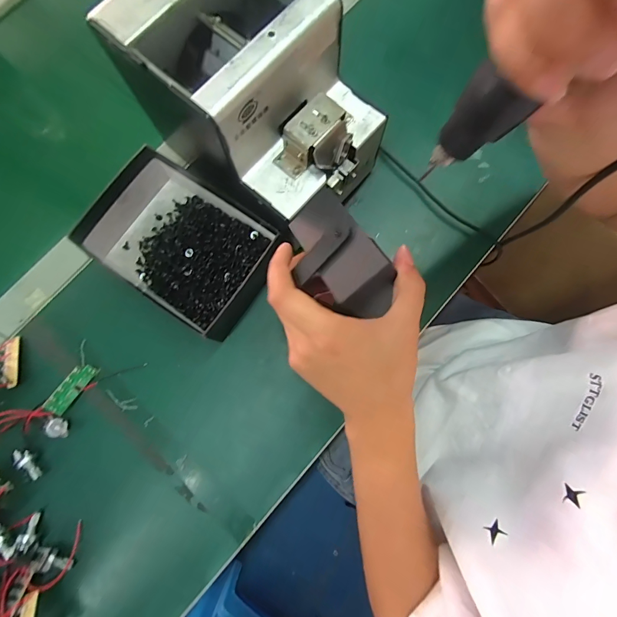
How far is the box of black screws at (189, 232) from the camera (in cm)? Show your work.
Opposite edges: (106, 188), (258, 294)
Physical span: about 17.9 cm
Apparent span = sqrt((258 - 106)^2 + (294 - 188)^2) = 185 px
Focal length: about 350 px
Depth = focal length * physical span / apparent span = 350 * 17.9 / 185 = 33.9 cm
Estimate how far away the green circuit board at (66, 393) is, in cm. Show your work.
Opposite edges: (90, 365), (49, 412)
Physical span: about 5.9 cm
Apparent span = sqrt((90 - 49)^2 + (412 - 365)^2) = 62 px
Depth = focal length * physical span / apparent span = 350 * 5.9 / 62 = 33.3 cm
